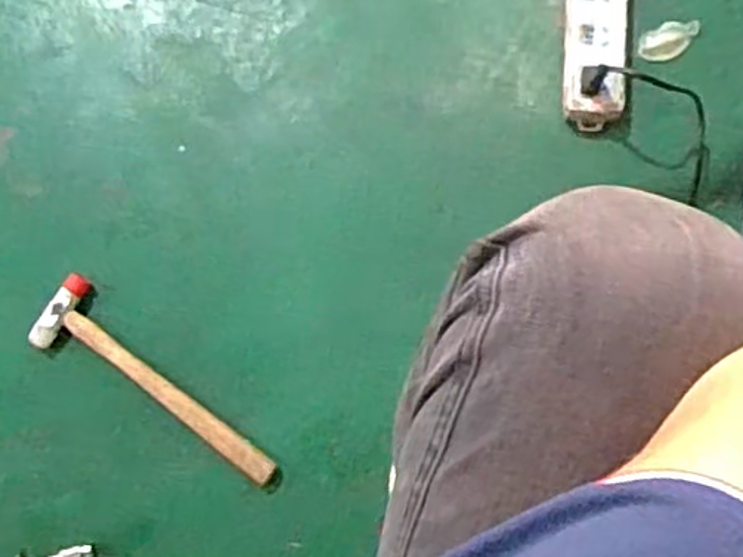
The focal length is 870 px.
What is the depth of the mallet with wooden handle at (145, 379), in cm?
80.6
